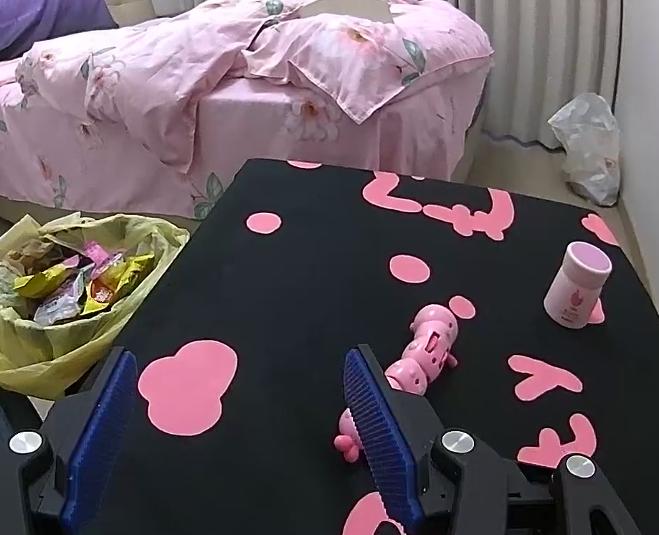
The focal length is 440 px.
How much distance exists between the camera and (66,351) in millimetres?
359

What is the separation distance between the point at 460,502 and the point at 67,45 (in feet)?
3.823

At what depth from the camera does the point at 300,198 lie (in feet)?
1.781

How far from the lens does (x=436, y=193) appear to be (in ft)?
1.900

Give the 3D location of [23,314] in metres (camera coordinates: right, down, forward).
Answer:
(-0.333, 0.057, 0.402)

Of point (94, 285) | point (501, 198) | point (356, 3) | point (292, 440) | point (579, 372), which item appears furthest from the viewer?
point (356, 3)

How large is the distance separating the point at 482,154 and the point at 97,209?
68.92 inches

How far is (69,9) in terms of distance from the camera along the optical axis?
1.723 m

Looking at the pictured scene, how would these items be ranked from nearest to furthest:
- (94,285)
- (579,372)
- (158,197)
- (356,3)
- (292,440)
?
(292,440) → (579,372) → (94,285) → (356,3) → (158,197)

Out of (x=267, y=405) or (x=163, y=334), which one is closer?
(x=267, y=405)

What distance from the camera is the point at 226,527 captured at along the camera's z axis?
22.1 centimetres

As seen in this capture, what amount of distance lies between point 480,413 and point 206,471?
0.650ft

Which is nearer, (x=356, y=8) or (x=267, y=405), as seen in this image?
(x=267, y=405)

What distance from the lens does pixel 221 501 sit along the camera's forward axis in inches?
9.24

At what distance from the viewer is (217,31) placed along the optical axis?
754mm

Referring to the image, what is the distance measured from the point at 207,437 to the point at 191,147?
2.143ft

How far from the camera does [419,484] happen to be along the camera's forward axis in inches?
3.00

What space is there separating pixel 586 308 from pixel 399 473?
0.377 meters

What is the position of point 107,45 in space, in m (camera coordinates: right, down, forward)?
(-0.453, -0.475, 0.768)

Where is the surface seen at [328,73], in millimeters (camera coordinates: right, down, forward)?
(8, -291, 628)

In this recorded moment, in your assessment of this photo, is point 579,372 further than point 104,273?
No

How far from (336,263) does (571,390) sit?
255 millimetres

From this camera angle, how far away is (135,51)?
73.0cm
